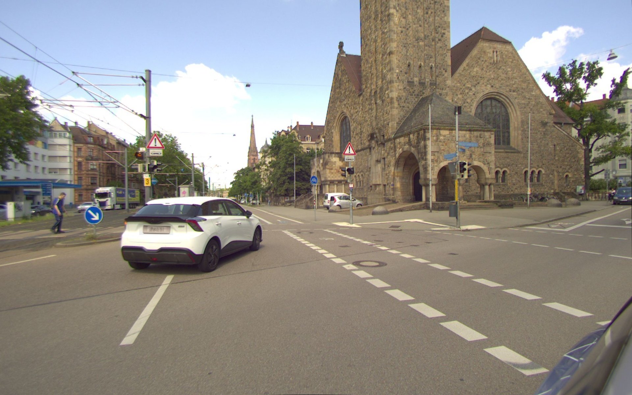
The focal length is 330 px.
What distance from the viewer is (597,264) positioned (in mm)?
6850

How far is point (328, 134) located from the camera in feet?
167

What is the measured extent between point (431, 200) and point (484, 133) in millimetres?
9233

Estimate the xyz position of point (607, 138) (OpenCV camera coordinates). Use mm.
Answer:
(60667, -10955, 66961)

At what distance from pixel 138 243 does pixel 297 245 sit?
500 centimetres

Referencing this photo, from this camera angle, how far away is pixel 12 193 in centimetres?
6335

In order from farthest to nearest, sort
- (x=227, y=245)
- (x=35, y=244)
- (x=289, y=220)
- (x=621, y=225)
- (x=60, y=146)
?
(x=60, y=146) → (x=289, y=220) → (x=621, y=225) → (x=35, y=244) → (x=227, y=245)

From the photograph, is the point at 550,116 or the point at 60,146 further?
the point at 60,146

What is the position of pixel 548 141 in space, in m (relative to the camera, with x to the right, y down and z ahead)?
(28.60, -6.07, 39.39)

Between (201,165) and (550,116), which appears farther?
(201,165)

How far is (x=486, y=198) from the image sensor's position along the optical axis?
28777mm

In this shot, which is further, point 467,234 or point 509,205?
point 509,205

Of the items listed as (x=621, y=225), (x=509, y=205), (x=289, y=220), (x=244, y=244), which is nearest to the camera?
(x=244, y=244)

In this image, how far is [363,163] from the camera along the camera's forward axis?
3880cm

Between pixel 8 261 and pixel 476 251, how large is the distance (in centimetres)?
1165

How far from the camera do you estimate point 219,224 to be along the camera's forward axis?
7.00m

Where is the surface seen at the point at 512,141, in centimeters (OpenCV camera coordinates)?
(2382, -598, 3889)

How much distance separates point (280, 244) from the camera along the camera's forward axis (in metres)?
10.4

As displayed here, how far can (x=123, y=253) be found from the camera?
20.2 feet

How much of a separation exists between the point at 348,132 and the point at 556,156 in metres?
25.5

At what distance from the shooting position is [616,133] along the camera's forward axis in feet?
216

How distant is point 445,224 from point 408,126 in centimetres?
1481

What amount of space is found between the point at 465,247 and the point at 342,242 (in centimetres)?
366
